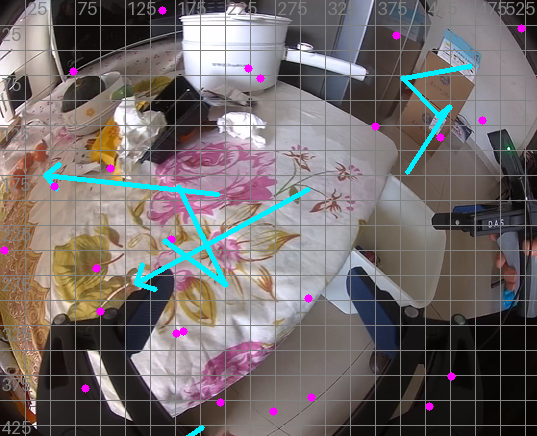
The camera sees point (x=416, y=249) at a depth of 380 millimeters.
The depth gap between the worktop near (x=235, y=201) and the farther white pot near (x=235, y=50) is 51 millimeters.
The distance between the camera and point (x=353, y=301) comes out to 92 millimeters.
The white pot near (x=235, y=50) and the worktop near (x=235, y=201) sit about 279 millimeters from each other.
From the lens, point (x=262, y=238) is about 210 millimeters away.
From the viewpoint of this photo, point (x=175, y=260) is 192 millimeters away.
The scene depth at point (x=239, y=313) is 171 millimeters.
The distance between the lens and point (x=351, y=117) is 383 millimeters.
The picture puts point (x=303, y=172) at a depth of 268 millimeters.
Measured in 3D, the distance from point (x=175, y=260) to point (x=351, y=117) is 426 millimeters.
